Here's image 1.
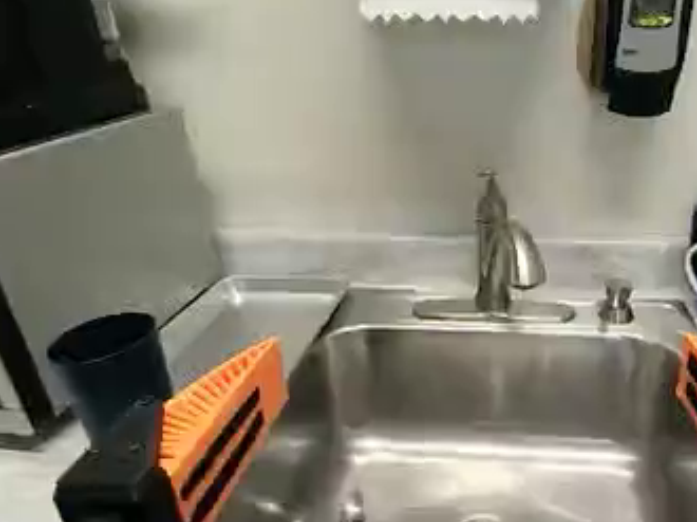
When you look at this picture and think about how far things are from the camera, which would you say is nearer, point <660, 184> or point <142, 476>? point <142, 476>
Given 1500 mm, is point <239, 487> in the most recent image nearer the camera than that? Yes
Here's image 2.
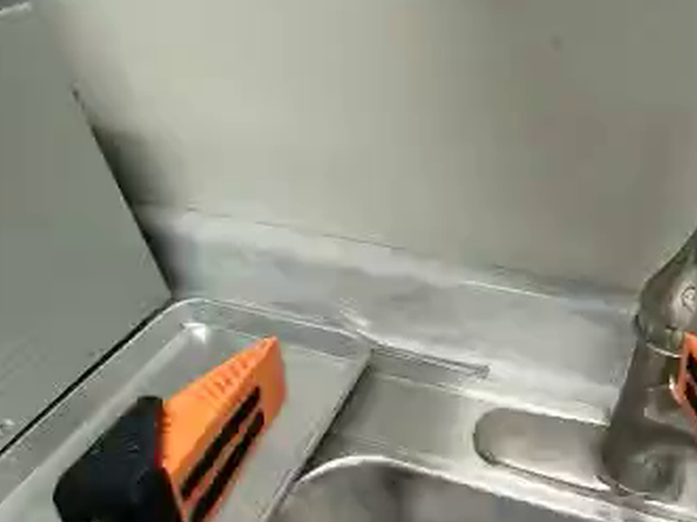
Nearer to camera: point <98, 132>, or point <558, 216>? point <558, 216>
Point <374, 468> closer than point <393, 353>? Yes
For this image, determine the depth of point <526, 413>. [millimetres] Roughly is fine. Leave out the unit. 426
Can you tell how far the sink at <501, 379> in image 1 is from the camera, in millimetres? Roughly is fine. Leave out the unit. 763
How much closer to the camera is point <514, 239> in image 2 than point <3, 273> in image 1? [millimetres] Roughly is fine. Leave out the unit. 181
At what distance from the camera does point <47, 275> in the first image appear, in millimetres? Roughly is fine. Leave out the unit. 652
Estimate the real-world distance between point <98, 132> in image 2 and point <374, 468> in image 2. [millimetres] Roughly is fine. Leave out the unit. 439
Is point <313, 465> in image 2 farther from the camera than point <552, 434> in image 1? No
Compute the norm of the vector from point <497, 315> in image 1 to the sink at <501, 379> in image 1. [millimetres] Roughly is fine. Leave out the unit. 98
